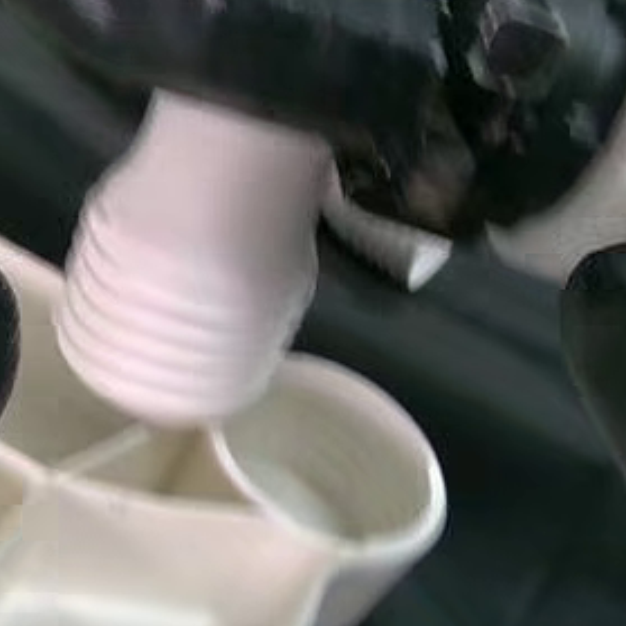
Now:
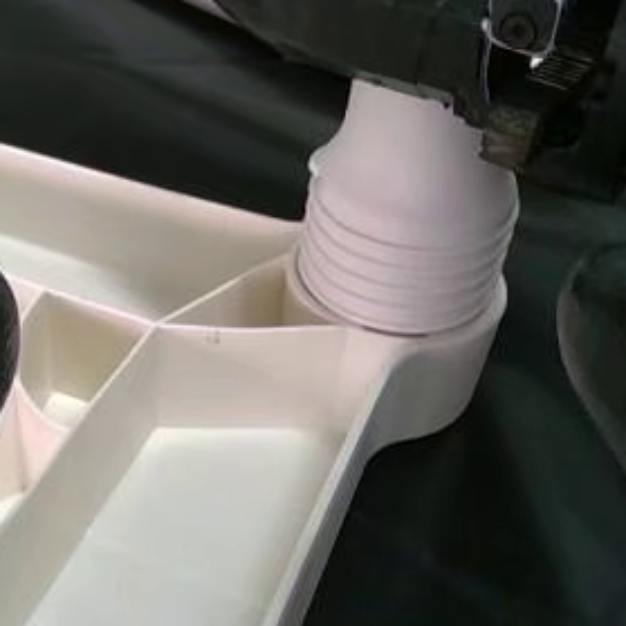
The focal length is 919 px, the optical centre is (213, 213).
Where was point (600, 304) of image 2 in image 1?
on the gripper
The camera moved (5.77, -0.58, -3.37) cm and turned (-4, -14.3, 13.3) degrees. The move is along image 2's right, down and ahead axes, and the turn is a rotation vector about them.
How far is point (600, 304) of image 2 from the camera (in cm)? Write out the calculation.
In image 1: it moves with the camera, so can't triangulate
Depth by eye ≈ 9.3 cm
